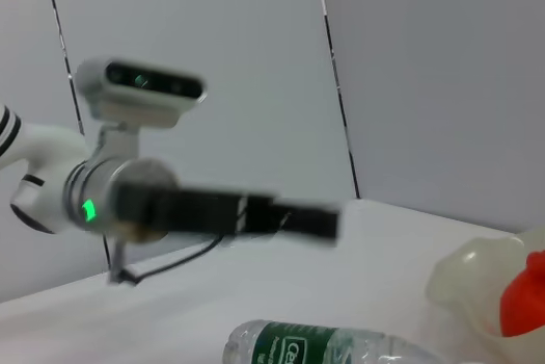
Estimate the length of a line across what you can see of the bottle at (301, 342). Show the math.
True size ≈ 12.5 cm
Opposite edges: (227, 342), (406, 342)
Size in the image = 406 - 227 = 179 px
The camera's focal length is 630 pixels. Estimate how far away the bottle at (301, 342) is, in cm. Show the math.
Distance from the camera = focal length × true size / size in the image = 630 × 12.5 / 179 = 44.0 cm
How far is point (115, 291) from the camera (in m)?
0.789
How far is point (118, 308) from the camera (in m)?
0.731
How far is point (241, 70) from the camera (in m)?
0.947
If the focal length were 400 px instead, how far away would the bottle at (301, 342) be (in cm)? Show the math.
Distance from the camera = focal length × true size / size in the image = 400 × 12.5 / 179 = 27.9 cm
